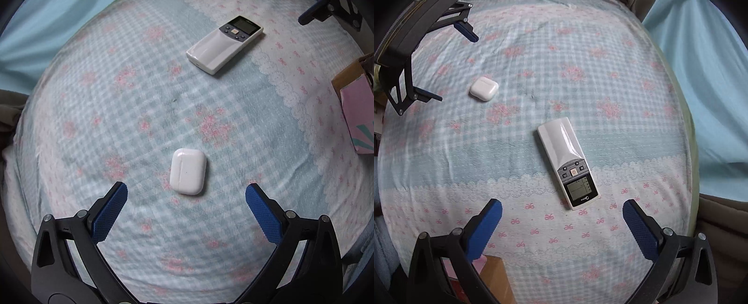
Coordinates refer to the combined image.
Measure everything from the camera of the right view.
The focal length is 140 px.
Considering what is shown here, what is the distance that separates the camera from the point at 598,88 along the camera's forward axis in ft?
0.873

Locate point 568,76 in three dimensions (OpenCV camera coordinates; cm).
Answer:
(1.5, -17.2, 25.9)

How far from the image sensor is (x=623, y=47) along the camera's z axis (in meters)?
0.292

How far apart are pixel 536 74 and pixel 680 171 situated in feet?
1.370

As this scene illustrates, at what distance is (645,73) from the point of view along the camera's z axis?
29.3 cm

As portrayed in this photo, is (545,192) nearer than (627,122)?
Yes

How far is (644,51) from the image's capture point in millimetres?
302

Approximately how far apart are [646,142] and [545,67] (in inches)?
10.64

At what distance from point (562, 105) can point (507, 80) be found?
12.6cm

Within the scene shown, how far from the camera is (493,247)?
21.2cm

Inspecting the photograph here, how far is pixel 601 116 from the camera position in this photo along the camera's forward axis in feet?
0.860

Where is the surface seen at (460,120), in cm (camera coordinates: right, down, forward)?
(-19.5, -7.6, 22.1)

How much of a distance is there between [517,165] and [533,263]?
189 millimetres

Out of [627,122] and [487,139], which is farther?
[627,122]

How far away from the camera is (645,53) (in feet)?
0.990

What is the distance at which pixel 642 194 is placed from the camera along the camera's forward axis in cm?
26.4

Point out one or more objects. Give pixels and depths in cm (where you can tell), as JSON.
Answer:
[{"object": "light blue curtain", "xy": [706, 93]}, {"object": "white remote control", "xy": [567, 165], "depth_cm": 23.1}]
